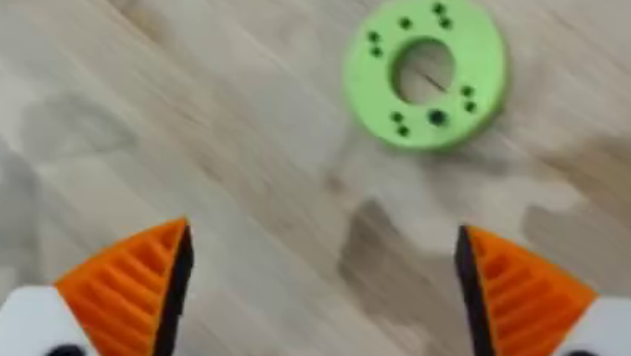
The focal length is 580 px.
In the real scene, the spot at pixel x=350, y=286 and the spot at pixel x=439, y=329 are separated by 0.059 m, point to point.
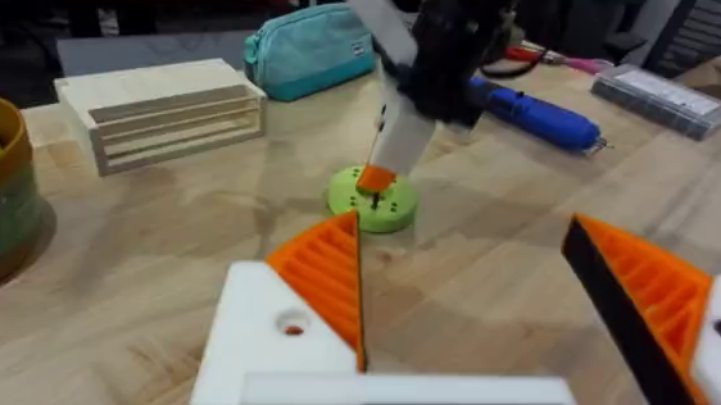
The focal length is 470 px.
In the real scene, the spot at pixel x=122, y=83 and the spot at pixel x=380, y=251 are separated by 0.323 m, point to point.
